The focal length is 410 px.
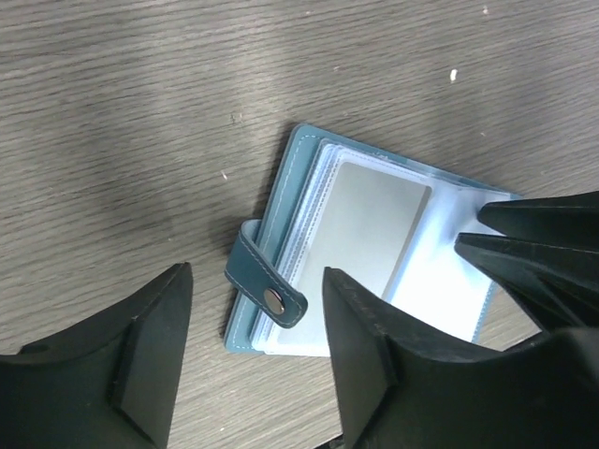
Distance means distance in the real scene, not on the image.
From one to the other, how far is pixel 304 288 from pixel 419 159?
0.082 meters

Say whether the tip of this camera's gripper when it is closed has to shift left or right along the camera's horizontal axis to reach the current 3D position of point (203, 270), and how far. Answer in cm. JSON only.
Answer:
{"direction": "left", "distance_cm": 2.3}

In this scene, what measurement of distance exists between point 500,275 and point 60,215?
18.9 centimetres

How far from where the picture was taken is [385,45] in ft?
0.551

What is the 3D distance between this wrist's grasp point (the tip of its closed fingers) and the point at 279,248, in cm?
2.7

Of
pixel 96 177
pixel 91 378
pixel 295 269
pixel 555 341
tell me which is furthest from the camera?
pixel 295 269

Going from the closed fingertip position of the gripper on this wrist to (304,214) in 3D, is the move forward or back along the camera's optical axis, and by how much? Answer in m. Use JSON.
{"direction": "forward", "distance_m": 0.023}

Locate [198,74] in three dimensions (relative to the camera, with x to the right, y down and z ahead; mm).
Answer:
(-36, -53, 139)

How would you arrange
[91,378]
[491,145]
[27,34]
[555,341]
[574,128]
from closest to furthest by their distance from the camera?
[555,341], [91,378], [27,34], [491,145], [574,128]

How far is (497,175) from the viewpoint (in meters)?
0.225

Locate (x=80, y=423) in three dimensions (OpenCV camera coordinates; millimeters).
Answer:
(-33, 30, 58)

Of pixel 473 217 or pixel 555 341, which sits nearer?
pixel 555 341

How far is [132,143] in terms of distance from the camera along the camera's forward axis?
137 millimetres

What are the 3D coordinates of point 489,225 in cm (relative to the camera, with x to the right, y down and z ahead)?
(9.9, 0.1, 21.9)

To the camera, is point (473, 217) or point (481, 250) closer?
point (481, 250)

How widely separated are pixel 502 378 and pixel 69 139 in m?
0.135

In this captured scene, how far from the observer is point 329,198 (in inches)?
6.87

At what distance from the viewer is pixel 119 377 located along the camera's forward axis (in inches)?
2.93

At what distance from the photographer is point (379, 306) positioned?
4.16 inches

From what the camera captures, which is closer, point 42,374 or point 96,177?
point 42,374

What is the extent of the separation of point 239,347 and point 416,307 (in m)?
0.100

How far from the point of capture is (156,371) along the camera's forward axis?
10.0 centimetres

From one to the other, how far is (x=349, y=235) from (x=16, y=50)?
14.2 cm

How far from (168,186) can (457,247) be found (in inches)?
5.64

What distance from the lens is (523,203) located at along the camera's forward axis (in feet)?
0.654

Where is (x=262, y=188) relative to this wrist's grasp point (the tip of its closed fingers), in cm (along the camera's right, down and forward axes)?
(0.1, -3.3, 1.7)

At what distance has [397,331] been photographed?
0.289ft
